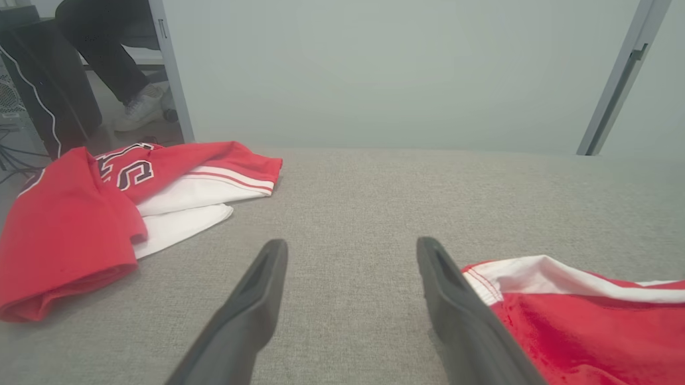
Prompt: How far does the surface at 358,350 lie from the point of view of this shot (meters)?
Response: 0.209m

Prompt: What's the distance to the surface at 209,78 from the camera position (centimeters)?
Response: 76.7cm

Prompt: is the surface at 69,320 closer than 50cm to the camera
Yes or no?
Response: Yes

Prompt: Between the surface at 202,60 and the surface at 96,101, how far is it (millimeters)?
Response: 1319mm

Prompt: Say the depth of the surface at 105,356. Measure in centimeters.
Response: 20.9cm

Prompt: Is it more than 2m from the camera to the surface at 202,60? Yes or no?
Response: No

